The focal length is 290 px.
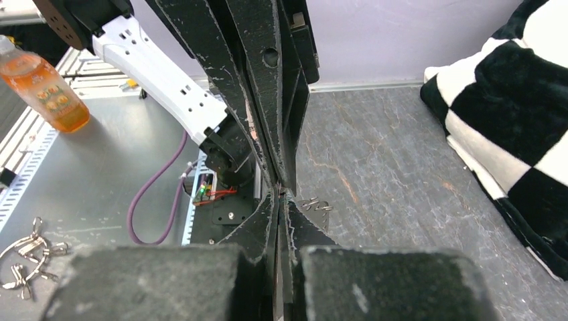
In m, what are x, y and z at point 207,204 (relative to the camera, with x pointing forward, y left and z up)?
(0.515, 0.133, -0.076)

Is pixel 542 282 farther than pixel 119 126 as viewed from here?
No

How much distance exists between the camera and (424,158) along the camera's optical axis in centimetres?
54.8

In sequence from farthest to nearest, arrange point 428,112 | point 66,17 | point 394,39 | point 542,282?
1. point 394,39
2. point 428,112
3. point 542,282
4. point 66,17

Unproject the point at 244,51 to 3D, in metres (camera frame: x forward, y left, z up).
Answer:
(0.140, 0.019, 0.054)

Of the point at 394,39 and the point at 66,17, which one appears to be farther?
the point at 394,39

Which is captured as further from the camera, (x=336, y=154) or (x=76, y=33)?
(x=336, y=154)

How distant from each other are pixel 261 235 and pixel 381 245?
418 mm

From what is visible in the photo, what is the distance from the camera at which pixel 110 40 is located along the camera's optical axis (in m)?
0.37

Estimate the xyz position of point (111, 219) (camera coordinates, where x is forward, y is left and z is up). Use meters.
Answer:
(0.511, 0.304, -0.103)

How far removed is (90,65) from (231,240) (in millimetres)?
924

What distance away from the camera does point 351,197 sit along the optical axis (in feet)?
1.67

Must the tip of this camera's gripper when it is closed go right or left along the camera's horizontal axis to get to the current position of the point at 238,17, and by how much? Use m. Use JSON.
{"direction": "left", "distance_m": 0.018}

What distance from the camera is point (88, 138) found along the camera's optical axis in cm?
63.1

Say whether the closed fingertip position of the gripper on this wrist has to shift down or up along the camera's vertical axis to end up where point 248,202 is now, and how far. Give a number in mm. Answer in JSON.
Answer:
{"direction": "down", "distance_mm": 56}

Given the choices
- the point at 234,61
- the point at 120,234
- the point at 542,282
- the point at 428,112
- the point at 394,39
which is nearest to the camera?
the point at 234,61

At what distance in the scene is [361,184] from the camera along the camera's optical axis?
524mm

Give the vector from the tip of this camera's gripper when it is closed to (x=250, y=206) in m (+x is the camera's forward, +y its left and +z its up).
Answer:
(0.352, 0.053, -0.061)

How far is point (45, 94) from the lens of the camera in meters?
0.56

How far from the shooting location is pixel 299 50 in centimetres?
17.4

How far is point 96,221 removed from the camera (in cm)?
51.1

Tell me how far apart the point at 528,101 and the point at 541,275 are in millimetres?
252

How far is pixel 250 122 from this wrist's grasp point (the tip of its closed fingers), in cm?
4.1

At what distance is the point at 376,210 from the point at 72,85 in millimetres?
806

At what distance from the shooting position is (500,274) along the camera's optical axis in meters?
0.42

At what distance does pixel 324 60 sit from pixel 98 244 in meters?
0.61

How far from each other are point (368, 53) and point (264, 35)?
627 millimetres
